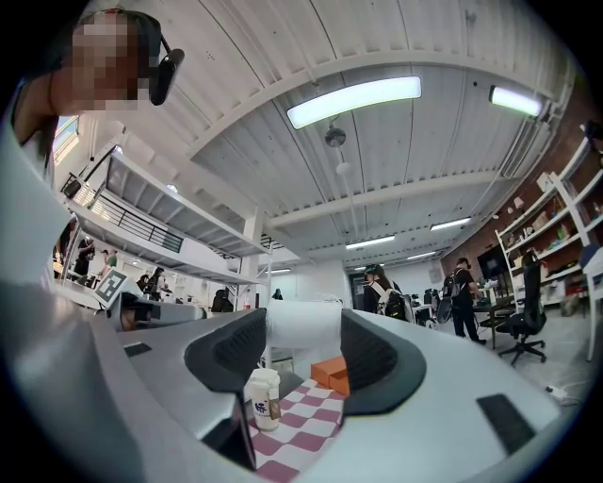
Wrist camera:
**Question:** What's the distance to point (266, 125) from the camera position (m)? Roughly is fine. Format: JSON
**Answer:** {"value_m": 1.37}

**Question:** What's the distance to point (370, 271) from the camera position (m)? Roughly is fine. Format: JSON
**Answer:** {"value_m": 1.55}

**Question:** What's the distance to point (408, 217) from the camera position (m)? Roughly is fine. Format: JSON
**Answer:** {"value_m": 3.07}

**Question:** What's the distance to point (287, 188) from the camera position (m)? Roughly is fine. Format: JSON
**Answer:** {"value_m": 2.33}

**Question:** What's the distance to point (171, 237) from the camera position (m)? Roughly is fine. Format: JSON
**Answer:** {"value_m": 5.72}

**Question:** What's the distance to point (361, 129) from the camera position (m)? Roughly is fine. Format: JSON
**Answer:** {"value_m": 1.40}

